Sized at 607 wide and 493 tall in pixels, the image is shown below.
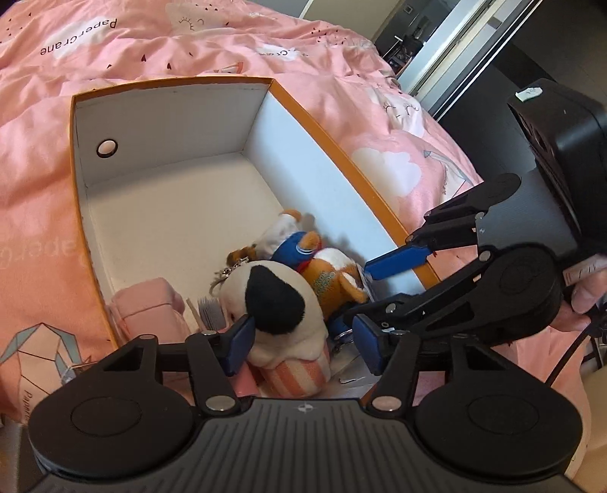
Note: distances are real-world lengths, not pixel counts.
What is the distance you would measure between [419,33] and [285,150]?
513.3 centimetres

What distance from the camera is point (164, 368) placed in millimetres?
86

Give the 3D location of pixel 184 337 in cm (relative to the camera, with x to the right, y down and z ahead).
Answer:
(-6.8, 4.7, 14.4)

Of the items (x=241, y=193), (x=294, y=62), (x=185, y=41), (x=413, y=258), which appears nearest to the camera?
(x=413, y=258)

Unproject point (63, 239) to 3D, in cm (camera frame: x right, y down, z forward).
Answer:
(-21.7, -1.2, 18.4)

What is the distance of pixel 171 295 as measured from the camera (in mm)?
153

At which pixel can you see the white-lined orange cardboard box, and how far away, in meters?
(170, 125), 0.249 meters

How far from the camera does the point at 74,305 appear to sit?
16.9 centimetres

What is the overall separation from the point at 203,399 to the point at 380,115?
0.540 metres

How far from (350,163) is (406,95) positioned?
54.7 centimetres

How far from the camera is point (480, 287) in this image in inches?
4.67

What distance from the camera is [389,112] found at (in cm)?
53.2

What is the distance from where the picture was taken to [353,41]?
3.195 feet

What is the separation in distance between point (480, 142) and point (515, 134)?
27.2 cm

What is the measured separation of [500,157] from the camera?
4.644ft

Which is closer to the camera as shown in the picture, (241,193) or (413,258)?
(413,258)

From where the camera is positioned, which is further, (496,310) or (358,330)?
(358,330)

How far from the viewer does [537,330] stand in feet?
0.292
